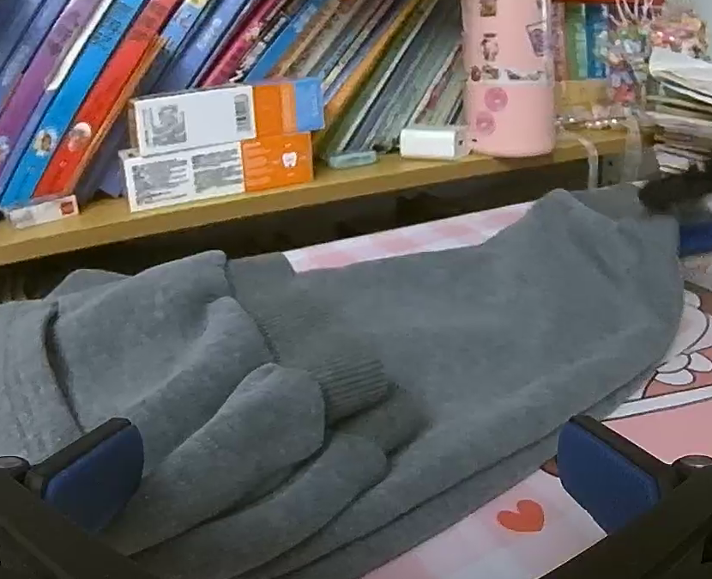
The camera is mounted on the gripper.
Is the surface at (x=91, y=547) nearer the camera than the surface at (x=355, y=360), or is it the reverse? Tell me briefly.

The surface at (x=91, y=547) is nearer.

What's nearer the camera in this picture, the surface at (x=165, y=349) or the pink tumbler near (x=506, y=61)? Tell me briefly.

The surface at (x=165, y=349) is in front.

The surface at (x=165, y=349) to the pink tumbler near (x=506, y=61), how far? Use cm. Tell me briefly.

It comes to 40.7 cm.

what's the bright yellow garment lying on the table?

The garment isn't yellow, it's a grey one with ribbed cuffing, possibly a sweatshirt.

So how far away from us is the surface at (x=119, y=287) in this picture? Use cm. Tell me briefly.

About 22.0 cm.

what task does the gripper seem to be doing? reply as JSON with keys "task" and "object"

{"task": "handling or folding clothing", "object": "grey garment"}

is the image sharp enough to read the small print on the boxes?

No, the picture is a bit soft and the small print is too blurry to read.

